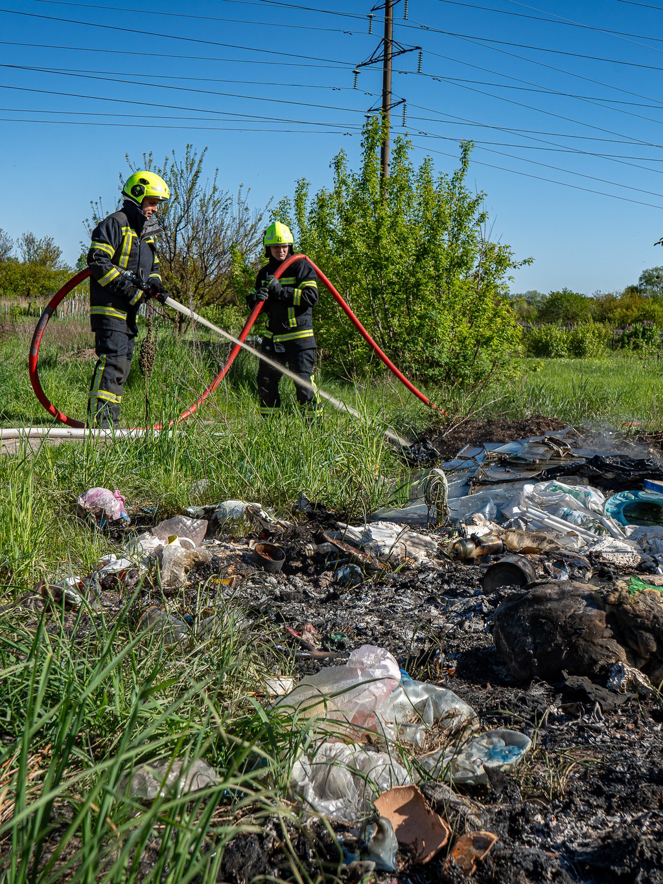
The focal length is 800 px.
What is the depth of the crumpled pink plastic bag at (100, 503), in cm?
441.4
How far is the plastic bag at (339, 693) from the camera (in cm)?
231.8
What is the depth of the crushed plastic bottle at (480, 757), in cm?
214.5
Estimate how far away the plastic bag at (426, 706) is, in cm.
234.0
